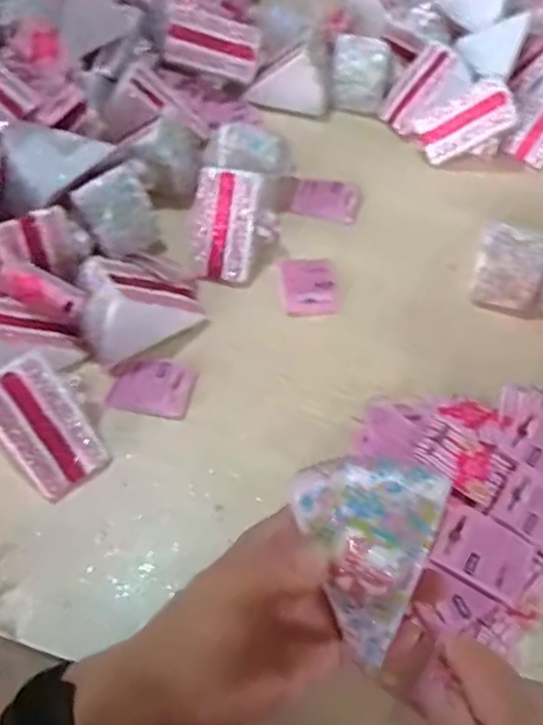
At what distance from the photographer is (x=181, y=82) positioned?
66.8cm

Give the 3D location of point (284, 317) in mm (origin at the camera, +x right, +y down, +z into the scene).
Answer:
(11, -35, 521)

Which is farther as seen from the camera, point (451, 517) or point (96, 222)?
point (96, 222)

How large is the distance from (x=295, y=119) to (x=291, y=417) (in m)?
0.331

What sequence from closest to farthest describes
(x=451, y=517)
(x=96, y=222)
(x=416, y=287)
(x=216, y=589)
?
(x=216, y=589), (x=451, y=517), (x=96, y=222), (x=416, y=287)

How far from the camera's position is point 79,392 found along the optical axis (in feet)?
1.472

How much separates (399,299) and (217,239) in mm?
156

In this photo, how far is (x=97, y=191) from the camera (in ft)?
1.669

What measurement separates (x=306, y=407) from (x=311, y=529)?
8.71 inches

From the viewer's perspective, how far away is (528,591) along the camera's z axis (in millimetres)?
400

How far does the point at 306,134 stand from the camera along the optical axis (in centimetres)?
64.1

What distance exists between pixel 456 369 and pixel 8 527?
13.29 inches

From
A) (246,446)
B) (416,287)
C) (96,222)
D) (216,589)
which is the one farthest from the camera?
(416,287)

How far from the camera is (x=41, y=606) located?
15.40 inches

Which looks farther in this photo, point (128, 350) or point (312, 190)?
point (312, 190)

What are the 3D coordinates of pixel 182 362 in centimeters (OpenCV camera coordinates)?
(-6.5, 0.1, 49.4)

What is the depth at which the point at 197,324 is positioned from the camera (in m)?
0.510

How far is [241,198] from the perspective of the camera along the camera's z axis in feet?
1.713

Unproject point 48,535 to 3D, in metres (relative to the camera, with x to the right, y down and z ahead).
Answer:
(-0.138, 0.108, 0.416)

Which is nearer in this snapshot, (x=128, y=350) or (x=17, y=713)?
(x=17, y=713)

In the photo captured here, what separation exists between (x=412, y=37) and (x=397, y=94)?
0.268 feet

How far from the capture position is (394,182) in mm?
621

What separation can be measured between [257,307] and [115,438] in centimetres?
15.2
